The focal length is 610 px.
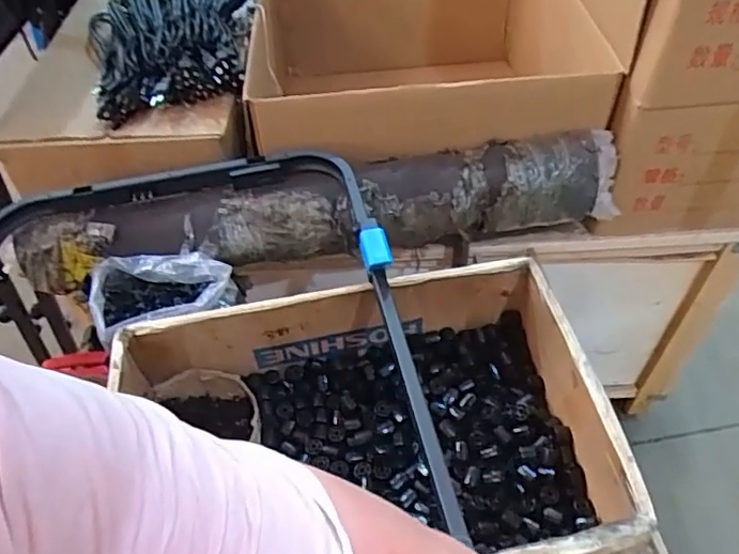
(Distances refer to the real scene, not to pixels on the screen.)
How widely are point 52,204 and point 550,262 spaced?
0.824 m

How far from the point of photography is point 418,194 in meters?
0.862

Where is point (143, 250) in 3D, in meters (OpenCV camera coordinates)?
(-0.309, -0.036, 0.838)

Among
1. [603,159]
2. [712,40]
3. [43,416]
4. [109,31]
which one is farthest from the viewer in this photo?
[109,31]

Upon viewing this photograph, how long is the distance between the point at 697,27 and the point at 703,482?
3.703 ft

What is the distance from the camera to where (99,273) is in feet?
2.775

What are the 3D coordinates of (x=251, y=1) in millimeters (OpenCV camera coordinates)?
(-205, -480, 1065)

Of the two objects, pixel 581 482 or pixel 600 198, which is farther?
pixel 600 198

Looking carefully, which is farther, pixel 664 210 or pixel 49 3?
pixel 49 3

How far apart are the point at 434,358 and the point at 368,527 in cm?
47.6

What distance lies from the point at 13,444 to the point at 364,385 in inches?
24.10

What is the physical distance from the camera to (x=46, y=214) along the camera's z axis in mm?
846

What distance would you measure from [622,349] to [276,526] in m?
1.218

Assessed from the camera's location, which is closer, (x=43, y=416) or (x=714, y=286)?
(x=43, y=416)

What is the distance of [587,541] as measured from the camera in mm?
543

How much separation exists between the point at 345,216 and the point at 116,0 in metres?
0.680

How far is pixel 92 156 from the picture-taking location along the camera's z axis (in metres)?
0.908

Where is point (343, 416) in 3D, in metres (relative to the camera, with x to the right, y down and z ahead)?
(-0.033, 0.178, 0.780)

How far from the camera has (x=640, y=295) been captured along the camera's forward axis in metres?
1.186

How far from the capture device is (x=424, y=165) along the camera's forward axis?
87.4 cm

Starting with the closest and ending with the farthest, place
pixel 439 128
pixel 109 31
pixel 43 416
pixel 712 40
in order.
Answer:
pixel 43 416
pixel 712 40
pixel 439 128
pixel 109 31

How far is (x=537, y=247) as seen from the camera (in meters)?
1.052

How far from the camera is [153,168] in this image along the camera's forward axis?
2.952ft
